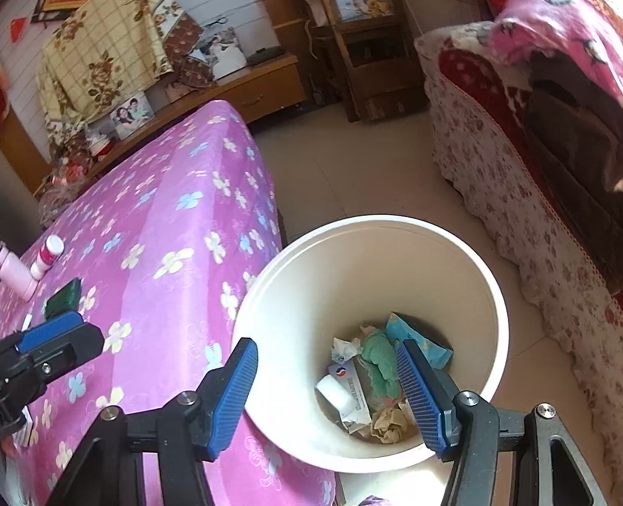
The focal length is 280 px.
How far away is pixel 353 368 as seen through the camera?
1.364ft

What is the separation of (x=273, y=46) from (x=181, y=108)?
25.18 inches

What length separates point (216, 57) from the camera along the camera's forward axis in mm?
1247

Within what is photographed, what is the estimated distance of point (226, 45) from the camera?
48.00 inches

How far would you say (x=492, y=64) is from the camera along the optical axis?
327 millimetres

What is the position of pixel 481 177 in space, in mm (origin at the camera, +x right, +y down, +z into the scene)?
(389, -180, 551)

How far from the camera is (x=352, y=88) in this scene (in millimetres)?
1103

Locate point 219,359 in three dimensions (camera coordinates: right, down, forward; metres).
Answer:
(-0.077, 0.088, 0.214)

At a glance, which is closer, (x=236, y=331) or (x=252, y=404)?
(x=252, y=404)

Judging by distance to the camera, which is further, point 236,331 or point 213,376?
point 236,331

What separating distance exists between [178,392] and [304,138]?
4.363ft

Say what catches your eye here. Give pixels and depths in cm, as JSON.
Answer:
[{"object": "pink-clothed table", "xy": [172, 237], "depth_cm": 27.3}, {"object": "bucket", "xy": [481, 265], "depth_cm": 23.2}]

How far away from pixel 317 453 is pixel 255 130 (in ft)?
5.474

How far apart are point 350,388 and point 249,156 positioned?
50.4 cm

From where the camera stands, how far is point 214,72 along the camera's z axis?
1.288 m

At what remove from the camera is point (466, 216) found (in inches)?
28.16

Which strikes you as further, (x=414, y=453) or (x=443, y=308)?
(x=443, y=308)

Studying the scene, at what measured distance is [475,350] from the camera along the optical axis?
254 millimetres
